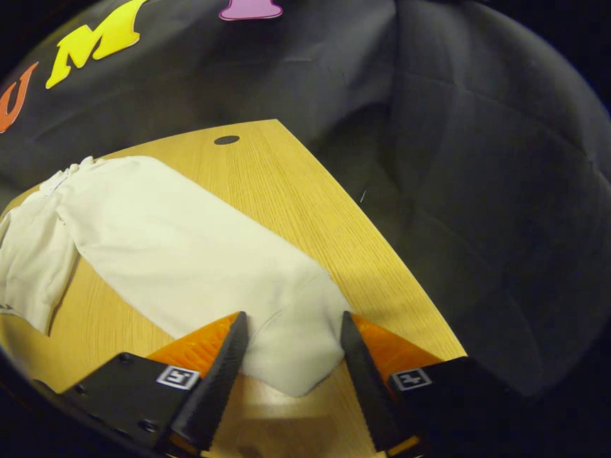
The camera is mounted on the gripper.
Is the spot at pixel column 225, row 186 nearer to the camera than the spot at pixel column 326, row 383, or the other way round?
spot at pixel column 326, row 383
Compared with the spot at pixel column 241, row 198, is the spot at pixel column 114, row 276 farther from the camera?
no
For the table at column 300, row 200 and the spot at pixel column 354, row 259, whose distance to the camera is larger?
table at column 300, row 200
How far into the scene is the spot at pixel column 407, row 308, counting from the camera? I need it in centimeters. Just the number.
13.9
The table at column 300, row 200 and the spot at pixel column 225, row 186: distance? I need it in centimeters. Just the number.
9.7
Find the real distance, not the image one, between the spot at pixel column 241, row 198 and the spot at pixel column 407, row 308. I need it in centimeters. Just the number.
19.4
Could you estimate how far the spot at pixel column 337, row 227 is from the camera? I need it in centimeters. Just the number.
19.6
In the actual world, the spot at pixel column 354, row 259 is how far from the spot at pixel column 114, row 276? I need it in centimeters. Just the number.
20.7
